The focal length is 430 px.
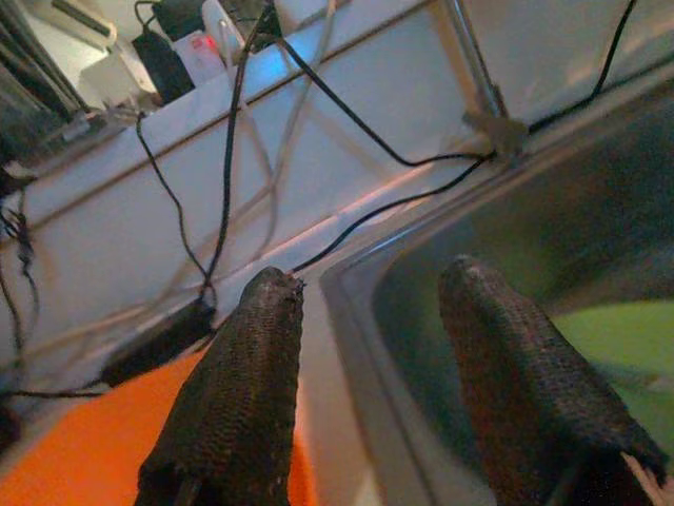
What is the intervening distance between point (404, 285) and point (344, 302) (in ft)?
0.217

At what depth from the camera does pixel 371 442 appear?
225 millimetres

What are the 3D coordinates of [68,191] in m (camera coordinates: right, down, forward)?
(-0.285, -0.069, 0.441)

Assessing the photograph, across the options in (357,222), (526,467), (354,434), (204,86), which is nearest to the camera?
(526,467)

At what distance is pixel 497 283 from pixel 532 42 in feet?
1.723

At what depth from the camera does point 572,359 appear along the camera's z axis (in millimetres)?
64

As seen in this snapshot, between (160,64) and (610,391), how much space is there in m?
0.537

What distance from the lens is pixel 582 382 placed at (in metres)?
0.060

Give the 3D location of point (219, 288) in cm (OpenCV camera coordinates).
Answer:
(-14.5, 3.8, 51.0)

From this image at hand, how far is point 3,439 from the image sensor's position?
470 mm

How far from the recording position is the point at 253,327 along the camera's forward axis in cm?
7.5

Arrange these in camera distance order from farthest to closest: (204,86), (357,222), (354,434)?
1. (357,222)
2. (204,86)
3. (354,434)

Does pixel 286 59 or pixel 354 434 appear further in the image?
pixel 286 59

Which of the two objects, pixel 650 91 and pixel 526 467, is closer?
pixel 526 467

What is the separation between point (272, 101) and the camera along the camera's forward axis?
462 mm

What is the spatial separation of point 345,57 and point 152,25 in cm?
22.9

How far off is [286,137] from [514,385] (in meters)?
0.447

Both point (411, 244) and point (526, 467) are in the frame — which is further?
point (411, 244)

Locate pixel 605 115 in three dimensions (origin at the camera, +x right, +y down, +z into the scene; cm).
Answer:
(29.4, -15.7, 46.4)

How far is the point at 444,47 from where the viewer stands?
471mm

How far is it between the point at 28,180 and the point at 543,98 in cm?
58.9

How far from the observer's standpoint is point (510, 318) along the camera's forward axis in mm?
72

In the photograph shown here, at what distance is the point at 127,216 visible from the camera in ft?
1.528
